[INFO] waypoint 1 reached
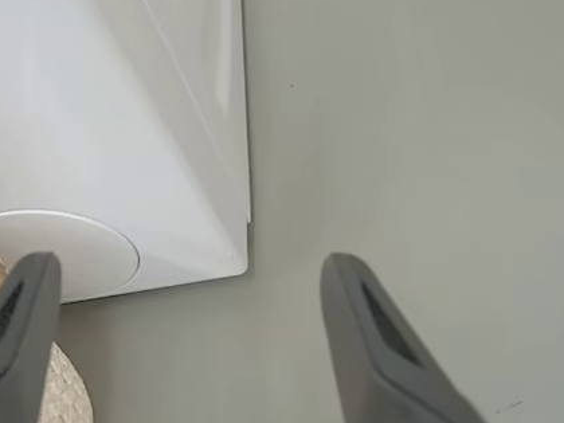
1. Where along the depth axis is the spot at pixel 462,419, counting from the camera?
8.0 cm
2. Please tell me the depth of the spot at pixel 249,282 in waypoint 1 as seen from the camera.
47.9 cm
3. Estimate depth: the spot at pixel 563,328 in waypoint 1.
42.5 cm
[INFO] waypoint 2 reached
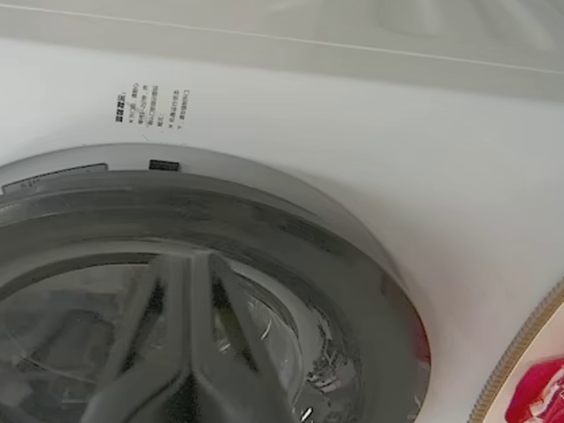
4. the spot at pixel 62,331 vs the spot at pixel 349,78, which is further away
The spot at pixel 62,331
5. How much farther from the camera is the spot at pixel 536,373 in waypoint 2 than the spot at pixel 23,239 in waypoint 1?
22.2 cm
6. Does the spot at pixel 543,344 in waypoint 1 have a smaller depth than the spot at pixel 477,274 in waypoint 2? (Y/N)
Y
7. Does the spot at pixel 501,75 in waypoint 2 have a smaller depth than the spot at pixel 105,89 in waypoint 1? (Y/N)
N
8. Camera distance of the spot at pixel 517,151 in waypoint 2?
48.8 cm
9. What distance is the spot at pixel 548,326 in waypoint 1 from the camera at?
42.6 cm
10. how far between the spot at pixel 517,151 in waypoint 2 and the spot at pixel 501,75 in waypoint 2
5.3 cm
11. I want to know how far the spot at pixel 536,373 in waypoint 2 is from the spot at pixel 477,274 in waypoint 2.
11.4 cm
